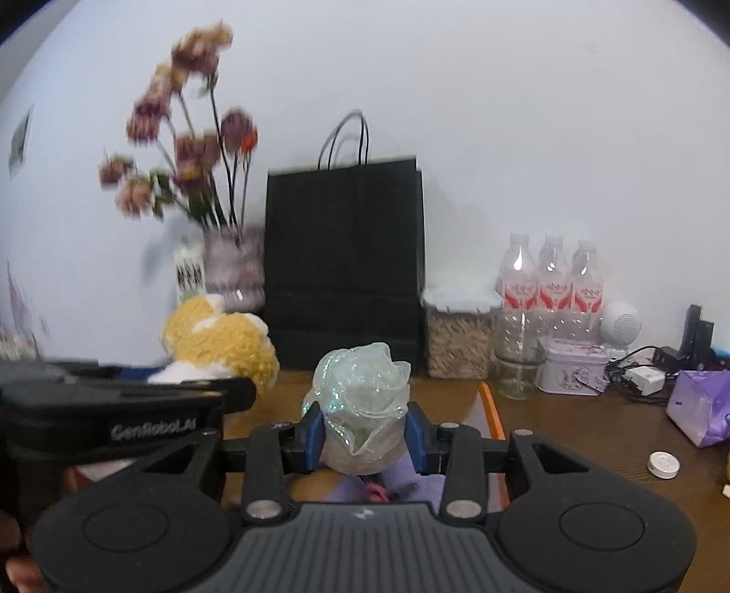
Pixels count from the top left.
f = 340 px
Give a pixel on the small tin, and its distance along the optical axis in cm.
(573, 372), 42.6 cm

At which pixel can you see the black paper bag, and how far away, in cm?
(343, 260), 50.0 cm

